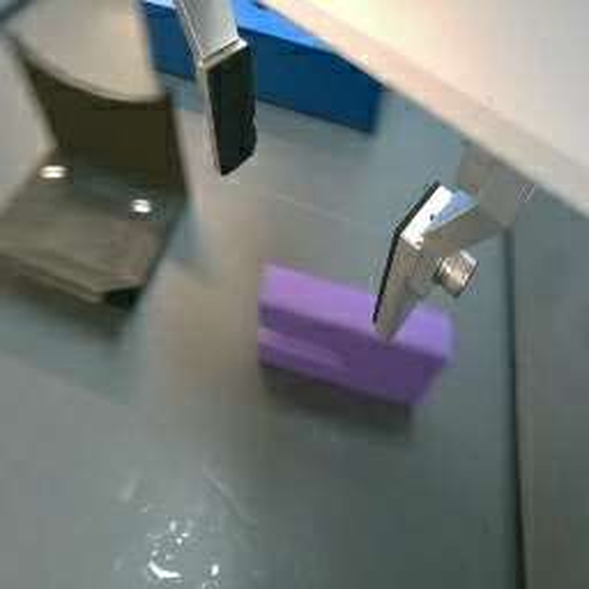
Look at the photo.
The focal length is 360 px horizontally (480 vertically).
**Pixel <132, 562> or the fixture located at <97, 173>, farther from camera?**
The fixture located at <97, 173>.

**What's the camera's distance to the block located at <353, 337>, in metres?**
Roughly 0.187m.

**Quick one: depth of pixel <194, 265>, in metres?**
Roughly 0.258m.

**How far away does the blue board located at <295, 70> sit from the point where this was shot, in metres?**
Roughly 0.316m.

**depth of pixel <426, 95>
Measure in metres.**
Roughly 0.070m.

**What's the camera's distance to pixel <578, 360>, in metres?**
Roughly 0.206m.

